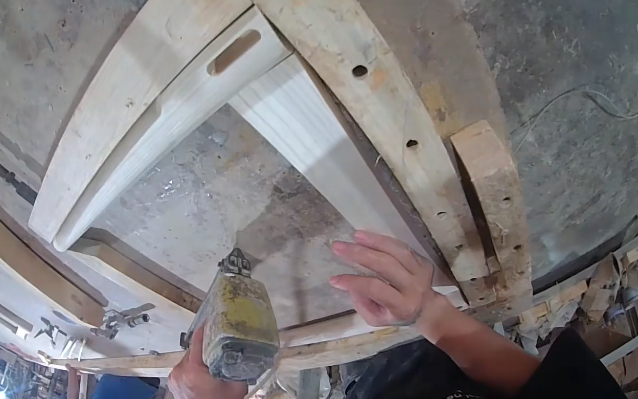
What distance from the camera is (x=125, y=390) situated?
1.024m

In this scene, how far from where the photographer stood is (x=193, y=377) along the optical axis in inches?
9.77

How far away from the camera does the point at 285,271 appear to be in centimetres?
41.1

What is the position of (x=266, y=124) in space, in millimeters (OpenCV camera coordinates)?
(-37, -54, 219)

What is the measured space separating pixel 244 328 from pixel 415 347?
1.174 feet

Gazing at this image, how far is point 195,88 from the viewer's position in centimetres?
17.4

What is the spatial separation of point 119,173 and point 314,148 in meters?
0.164

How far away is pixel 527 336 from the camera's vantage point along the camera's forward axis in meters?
1.879

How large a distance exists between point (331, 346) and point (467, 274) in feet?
0.986

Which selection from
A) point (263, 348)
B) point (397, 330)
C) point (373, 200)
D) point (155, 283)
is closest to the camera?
point (263, 348)

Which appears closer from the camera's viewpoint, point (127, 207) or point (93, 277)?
point (127, 207)

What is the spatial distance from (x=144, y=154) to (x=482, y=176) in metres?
0.258

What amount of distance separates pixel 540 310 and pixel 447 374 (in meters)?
2.077

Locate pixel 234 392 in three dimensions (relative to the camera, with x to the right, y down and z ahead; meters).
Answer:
(-0.080, 0.199, 0.269)

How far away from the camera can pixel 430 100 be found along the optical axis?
23.3cm

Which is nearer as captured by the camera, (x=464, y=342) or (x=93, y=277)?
(x=464, y=342)

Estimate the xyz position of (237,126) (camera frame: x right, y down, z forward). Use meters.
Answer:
(-0.067, -0.061, 0.250)

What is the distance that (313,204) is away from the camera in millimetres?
320

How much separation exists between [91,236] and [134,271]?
8.7cm

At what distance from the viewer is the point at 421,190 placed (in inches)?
9.50

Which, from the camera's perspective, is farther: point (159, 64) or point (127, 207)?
point (127, 207)

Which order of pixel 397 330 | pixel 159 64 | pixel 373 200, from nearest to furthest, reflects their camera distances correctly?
1. pixel 159 64
2. pixel 373 200
3. pixel 397 330

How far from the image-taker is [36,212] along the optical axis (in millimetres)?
256
